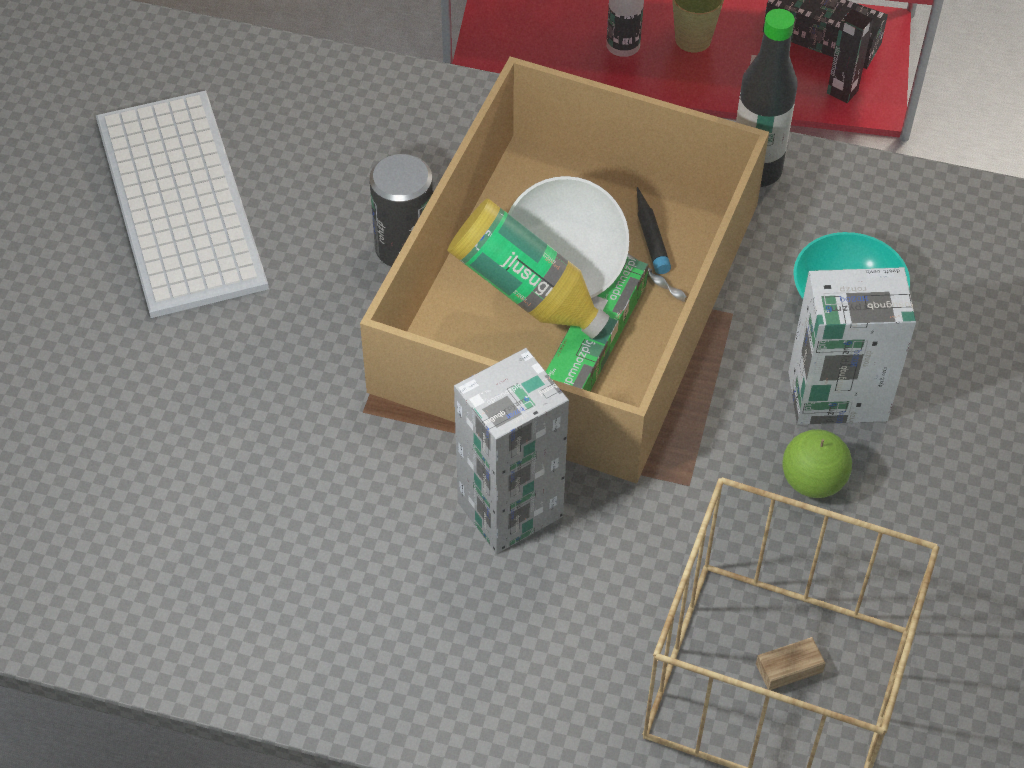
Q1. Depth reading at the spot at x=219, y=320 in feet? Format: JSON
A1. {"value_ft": 6.9}

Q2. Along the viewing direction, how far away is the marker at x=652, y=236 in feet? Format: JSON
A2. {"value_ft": 7.0}

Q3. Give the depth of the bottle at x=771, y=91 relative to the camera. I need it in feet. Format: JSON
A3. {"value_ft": 6.9}

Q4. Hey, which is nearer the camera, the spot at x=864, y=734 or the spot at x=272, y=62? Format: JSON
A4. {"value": "spot at x=864, y=734"}

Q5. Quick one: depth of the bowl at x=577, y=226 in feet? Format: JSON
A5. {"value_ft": 6.9}

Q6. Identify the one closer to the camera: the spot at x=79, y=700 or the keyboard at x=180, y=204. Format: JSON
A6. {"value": "spot at x=79, y=700"}

